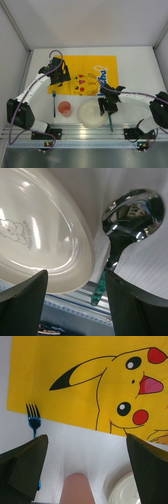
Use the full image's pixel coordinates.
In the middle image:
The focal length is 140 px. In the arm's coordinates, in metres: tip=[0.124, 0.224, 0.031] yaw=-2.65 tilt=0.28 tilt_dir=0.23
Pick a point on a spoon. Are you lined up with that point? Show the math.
Spoon: at (132, 210)
Where the gripper would land: (80, 259)
Error right in the picture ≈ 0.037 m
Error up in the picture ≈ 0.076 m
Picture right, in the arm's axes = (cos(yaw), sin(yaw)) = (cos(-2.65), sin(-2.65)) = (-0.882, -0.472)
Picture up, in the arm's axes = (-sin(yaw), cos(yaw)) = (0.472, -0.882)
Move = error right × picture right + error up × picture up = 0.037 × (-0.882, -0.472) + 0.076 × (0.472, -0.882) = (0.003, -0.084) m
Target = tip + move = (0.124, 0.224) + (0.003, -0.084) = (0.127, 0.140) m
Distance to move = √(0.003² + (-0.084)²) = 0.084 m
Lined up (within 0.02 m)? 0.084 ≥ 0.02, so no
